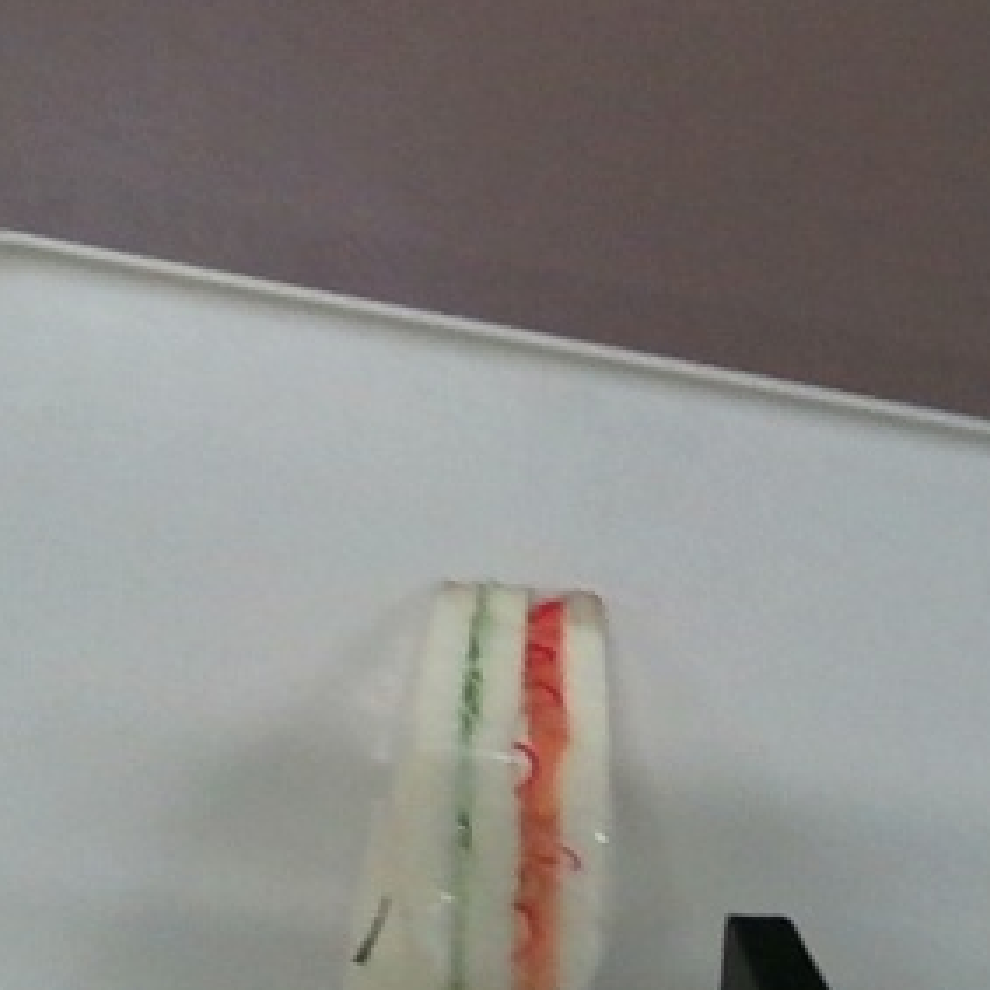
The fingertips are 0.227 m off the table.
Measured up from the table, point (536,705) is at 0.028 m.
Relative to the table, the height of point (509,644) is 0.019 m.
